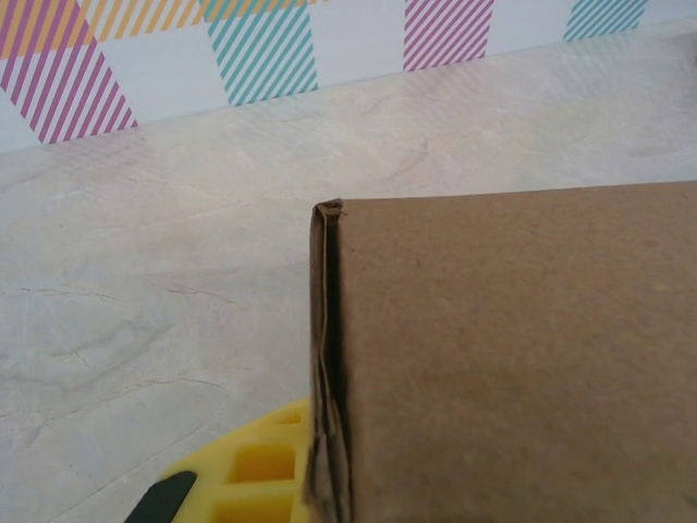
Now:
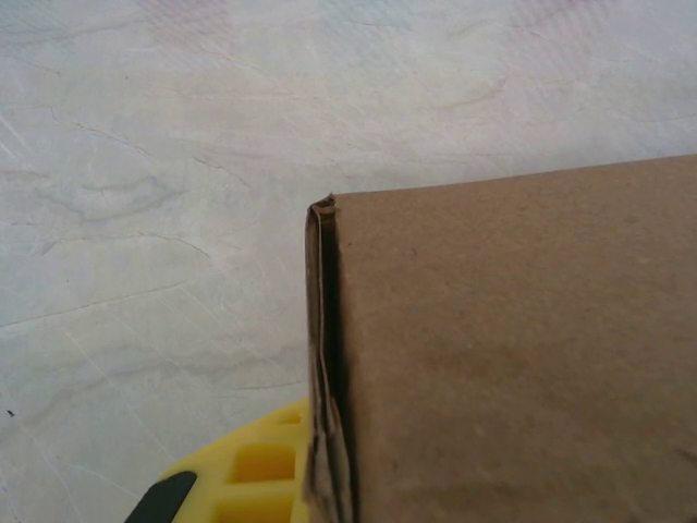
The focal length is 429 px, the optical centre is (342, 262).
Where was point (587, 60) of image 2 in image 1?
[484, 111]
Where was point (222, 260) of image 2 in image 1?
[237, 388]
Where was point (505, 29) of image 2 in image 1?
[408, 100]
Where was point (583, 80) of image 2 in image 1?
[488, 128]
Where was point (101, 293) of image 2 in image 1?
[115, 468]
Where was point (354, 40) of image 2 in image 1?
[280, 138]
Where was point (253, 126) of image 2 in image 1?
[214, 243]
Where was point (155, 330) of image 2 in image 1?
hidden
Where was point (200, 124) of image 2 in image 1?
[159, 254]
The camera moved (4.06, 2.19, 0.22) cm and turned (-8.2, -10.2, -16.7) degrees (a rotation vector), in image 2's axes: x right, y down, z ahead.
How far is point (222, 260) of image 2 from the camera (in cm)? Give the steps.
Match in image 1: (237, 388)
Lens distortion: small
Without the rotation = (237, 388) rotated by (8.2, 10.2, 16.7) degrees = (295, 299)
Shift in x = 295 - 222 = 73 px
Pixels from centre = 295 - 342 = -47 px
Depth = (focal length * move right - pixels from centre * move ahead) / shift = (429 * 4.06 - (-47) * 0.22) / 73 = (1741.74 - (-10.34)) / 73 = 1752.08 / 73 = 24.0 cm
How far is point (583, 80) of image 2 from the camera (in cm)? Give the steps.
Match in image 1: (488, 128)
Lens distortion: small
Without the rotation = (488, 128) rotated by (8.2, 10.2, 16.7) degrees = (638, 110)
Shift in x = 638 - 583 = 55 px
Pixels from centre = 638 - 342 = 296 px
Depth = (focal length * move right - pixels from centre * move ahead) / shift = (429 * 4.06 - 296 * 0.22) / 55 = (1741.74 - 65.12) / 55 = 1676.62 / 55 = 30.5 cm
